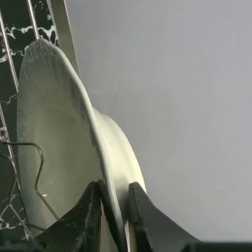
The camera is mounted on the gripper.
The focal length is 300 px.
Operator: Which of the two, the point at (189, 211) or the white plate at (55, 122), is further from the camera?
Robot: The point at (189, 211), it's more distant.
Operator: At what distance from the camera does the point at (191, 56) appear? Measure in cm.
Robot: Somewhere near 32.9 centimeters.
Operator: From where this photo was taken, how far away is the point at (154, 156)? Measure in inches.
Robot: Depth: 15.4 inches.
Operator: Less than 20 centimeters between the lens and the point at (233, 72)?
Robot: no
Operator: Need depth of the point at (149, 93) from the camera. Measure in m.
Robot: Around 0.365 meters.
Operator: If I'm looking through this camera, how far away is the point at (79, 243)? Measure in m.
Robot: 0.071 meters or so.
